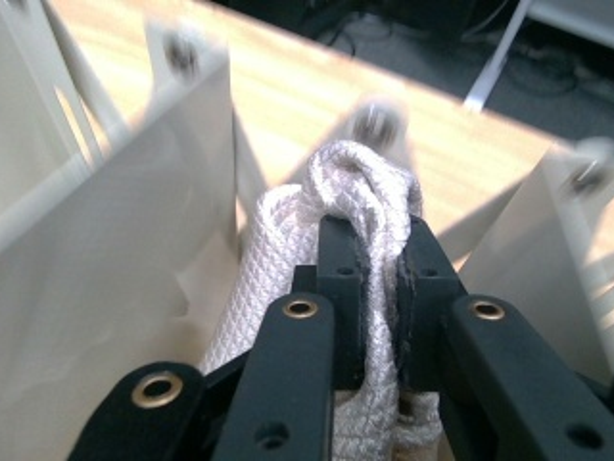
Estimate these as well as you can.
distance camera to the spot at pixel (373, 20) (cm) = 173.7
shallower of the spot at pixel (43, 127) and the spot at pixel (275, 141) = spot at pixel (43, 127)
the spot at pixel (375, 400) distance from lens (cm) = 8.0
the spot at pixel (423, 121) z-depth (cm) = 34.0
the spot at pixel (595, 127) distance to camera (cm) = 143.2
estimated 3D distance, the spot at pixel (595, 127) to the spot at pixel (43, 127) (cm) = 174.5
